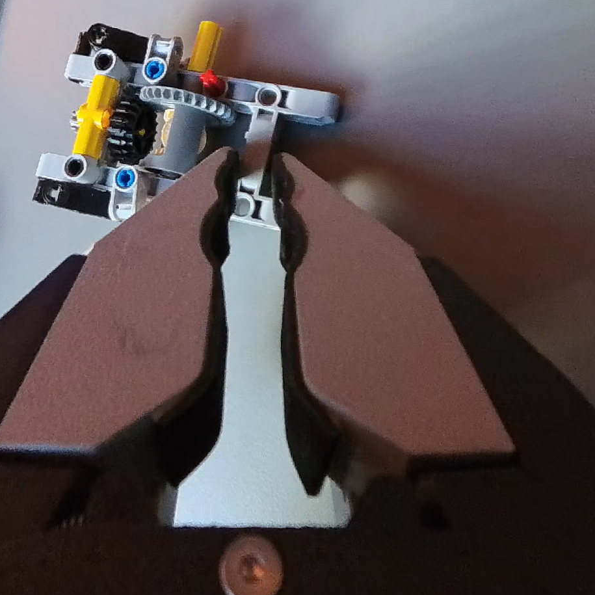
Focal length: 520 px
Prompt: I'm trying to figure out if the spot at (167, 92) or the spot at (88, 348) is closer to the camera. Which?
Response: That would be the spot at (88, 348).

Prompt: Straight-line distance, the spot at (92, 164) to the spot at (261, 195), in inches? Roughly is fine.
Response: Roughly 2 inches in a straight line.

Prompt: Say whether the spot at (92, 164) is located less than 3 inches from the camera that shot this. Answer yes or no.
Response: No

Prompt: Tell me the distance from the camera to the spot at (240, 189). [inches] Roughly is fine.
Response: I'd say 6 inches.

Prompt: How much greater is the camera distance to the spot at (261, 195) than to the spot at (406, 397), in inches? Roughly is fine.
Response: By about 3 inches.

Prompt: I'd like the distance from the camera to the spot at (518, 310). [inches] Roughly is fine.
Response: Roughly 5 inches.

